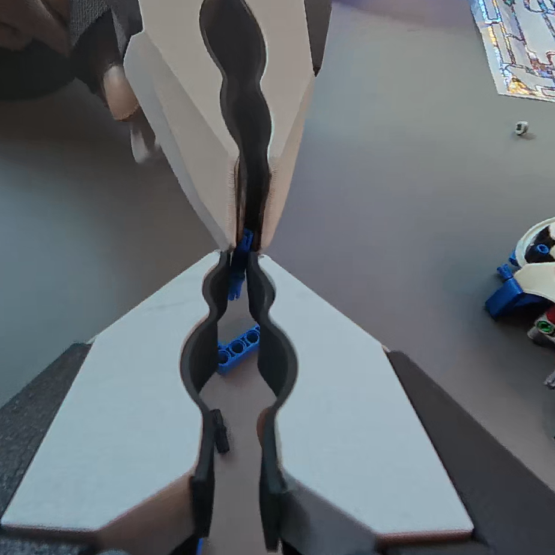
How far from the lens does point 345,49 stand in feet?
1.122

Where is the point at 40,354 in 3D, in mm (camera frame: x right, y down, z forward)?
(-96, 31, 186)

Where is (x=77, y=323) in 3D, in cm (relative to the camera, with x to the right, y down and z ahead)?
(-8.5, 2.0, 19.7)

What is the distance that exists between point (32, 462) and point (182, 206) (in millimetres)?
185

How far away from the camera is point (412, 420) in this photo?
8.0cm

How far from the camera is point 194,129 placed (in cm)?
13.6

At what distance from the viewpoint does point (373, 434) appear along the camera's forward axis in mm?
77

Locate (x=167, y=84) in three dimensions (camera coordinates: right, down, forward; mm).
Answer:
(-32, -53, 136)

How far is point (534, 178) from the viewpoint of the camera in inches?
11.80

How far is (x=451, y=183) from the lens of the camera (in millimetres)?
285

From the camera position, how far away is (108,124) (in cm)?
26.5

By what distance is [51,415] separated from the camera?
0.076 metres

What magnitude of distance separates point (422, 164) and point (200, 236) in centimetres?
14.0

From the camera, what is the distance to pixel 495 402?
0.696 ft
